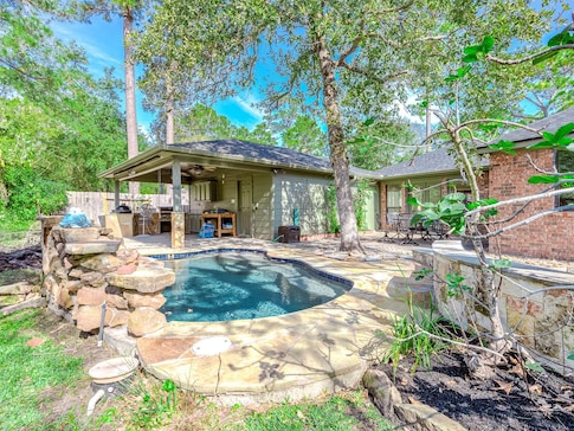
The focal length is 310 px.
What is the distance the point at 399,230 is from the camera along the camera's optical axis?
9868 mm

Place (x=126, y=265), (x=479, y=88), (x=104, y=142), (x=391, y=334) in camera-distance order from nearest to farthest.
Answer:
(x=391, y=334) → (x=126, y=265) → (x=479, y=88) → (x=104, y=142)

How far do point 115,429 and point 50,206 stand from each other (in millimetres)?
16221

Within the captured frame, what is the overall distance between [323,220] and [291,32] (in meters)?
6.82

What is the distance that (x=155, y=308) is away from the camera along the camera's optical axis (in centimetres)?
320

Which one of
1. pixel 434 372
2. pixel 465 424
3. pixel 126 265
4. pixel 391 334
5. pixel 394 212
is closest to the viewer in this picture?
pixel 465 424

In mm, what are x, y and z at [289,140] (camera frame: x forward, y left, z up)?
(26668, -321, 6558)

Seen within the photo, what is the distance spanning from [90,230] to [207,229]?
7.30 metres

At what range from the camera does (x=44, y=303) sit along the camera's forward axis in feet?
14.6

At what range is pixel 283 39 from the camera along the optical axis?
7374 mm

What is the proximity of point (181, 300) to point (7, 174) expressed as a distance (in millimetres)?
13740

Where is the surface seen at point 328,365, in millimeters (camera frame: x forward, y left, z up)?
(2262, -316, -1108)

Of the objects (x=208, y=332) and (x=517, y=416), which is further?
(x=208, y=332)

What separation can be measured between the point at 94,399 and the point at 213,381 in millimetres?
804

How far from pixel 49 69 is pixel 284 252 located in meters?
7.36

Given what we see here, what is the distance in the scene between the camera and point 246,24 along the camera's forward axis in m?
6.08

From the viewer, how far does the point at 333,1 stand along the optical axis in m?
5.56

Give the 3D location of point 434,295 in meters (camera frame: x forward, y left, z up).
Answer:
(3.64, -1.82, -0.98)

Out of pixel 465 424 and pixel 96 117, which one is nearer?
pixel 465 424

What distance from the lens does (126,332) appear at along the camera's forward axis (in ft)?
10.2

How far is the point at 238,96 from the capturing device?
352 inches

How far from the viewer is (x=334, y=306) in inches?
144

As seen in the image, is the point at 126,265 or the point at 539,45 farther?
the point at 539,45
